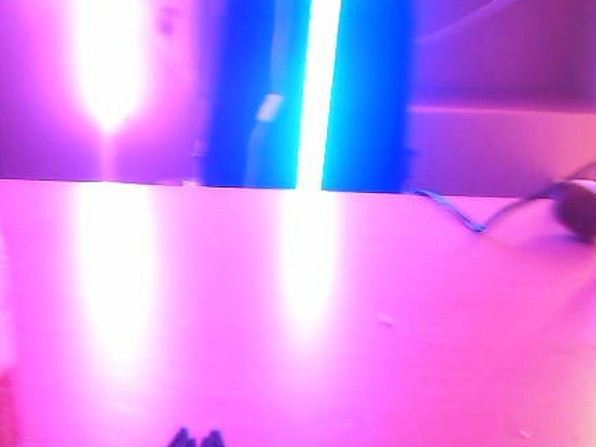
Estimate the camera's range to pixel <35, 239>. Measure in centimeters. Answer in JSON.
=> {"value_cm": 71.9}
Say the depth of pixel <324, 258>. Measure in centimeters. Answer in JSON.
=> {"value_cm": 70.4}
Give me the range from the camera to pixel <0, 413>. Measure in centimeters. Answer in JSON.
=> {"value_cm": 32.2}
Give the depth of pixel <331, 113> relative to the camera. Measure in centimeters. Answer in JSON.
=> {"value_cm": 127.4}
